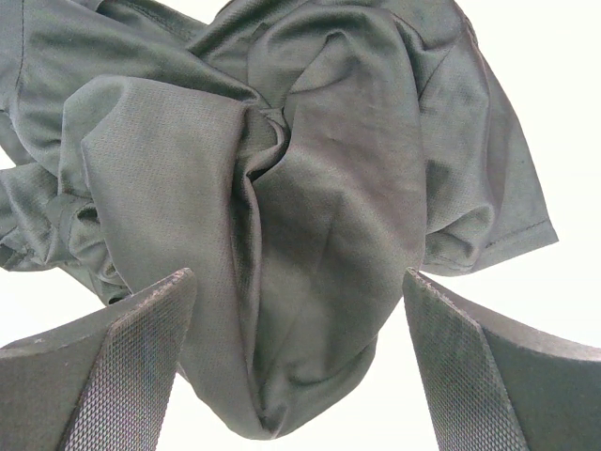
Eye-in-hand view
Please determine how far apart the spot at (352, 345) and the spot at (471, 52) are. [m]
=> around 0.18 meters
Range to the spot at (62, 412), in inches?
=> around 3 inches
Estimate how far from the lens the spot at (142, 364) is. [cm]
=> around 10 centimeters
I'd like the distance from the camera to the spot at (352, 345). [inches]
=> around 8 inches
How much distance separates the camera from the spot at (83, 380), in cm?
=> around 7 centimeters
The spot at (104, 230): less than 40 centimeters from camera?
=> yep
